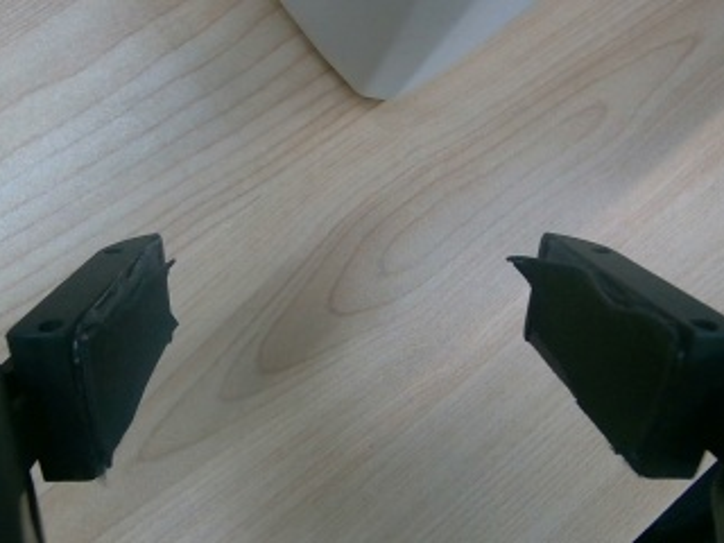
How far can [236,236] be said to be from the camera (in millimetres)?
160

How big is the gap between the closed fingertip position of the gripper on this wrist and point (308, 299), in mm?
60

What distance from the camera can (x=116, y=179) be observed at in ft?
0.499

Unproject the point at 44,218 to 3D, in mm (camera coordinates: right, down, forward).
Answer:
(-101, -17, 146)

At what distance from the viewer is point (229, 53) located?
0.162 metres

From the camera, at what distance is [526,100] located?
0.608ft

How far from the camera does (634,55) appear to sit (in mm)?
196

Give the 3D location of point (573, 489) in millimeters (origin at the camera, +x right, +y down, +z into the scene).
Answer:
(75, 79, 183)

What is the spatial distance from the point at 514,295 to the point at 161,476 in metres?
0.135

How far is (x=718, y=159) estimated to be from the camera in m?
0.202

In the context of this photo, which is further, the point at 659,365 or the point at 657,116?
the point at 657,116

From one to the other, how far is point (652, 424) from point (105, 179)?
0.510 feet

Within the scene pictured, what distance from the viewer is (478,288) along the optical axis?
0.584ft

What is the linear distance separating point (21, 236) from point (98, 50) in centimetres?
6.5

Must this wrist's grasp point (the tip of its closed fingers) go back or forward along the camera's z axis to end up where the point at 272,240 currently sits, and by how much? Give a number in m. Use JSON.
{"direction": "forward", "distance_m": 0.055}

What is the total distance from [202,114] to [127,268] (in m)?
0.092

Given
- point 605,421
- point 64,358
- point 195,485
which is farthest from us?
point 195,485

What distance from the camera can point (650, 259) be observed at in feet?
0.637

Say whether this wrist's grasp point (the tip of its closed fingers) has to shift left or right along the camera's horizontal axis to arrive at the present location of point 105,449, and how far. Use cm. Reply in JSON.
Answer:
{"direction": "left", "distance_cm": 3.4}

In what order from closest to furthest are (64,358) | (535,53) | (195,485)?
(64,358), (195,485), (535,53)

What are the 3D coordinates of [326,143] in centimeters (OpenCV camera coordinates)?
(-1.2, -4.4, 16.8)

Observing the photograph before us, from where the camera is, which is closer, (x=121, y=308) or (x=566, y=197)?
(x=121, y=308)

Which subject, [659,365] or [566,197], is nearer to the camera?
[659,365]

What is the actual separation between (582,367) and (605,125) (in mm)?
132

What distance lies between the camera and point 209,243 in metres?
0.158

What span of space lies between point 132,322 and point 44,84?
11.4cm

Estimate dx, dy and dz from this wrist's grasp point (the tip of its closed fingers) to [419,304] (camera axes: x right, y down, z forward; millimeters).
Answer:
(25, 16, 65)
